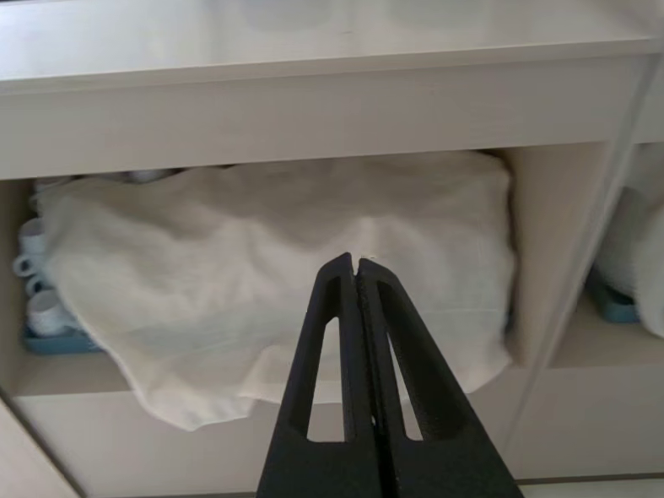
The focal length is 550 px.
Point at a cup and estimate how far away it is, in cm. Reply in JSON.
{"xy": [54, 322], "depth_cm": 87.4}
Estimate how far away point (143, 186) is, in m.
0.865
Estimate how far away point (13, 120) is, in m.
0.521
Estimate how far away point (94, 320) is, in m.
0.825
